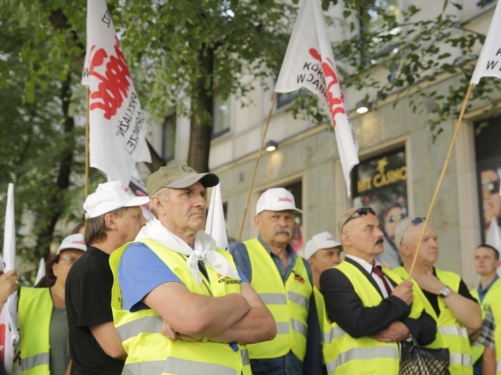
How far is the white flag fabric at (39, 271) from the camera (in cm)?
618.0
